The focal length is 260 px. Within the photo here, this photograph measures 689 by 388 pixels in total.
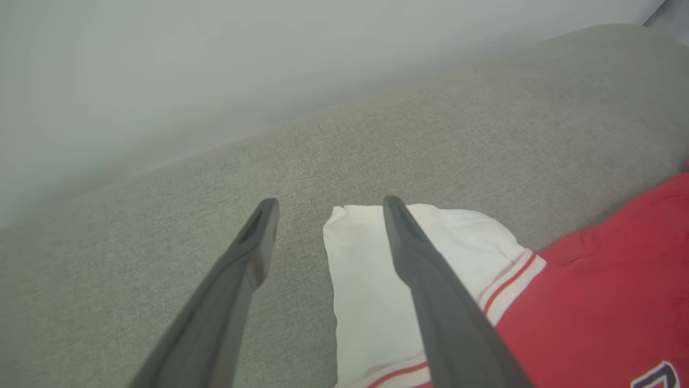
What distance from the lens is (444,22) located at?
0.441 metres

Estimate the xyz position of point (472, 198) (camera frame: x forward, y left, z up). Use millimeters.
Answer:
(230, -113, -12)

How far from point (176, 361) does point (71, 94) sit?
1.343 feet

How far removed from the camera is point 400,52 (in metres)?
0.452

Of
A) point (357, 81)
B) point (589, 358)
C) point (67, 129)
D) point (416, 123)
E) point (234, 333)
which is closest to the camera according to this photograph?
point (234, 333)

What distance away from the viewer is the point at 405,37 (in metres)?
0.431

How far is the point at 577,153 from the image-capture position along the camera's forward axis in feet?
0.832

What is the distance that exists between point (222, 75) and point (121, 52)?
0.363 ft

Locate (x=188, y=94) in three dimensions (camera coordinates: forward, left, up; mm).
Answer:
(361, 215, 125)

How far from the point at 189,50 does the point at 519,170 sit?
1.285 ft

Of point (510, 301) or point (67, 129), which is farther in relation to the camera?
point (67, 129)

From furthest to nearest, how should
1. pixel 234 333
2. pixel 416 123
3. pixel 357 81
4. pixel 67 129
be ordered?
pixel 357 81 → pixel 67 129 → pixel 416 123 → pixel 234 333

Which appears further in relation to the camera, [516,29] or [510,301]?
[516,29]

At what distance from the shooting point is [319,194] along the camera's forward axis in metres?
0.237

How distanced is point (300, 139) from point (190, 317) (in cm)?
23.2

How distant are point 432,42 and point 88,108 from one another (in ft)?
1.728

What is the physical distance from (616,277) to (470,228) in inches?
4.54

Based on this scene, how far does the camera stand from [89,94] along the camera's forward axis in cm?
30.9

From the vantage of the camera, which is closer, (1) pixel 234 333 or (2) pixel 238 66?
(1) pixel 234 333

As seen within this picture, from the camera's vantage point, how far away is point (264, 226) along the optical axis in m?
0.090

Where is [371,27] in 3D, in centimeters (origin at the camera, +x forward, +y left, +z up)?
(39.4, -4.2, 23.6)

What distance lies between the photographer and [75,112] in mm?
318

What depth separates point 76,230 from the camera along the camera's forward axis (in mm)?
231
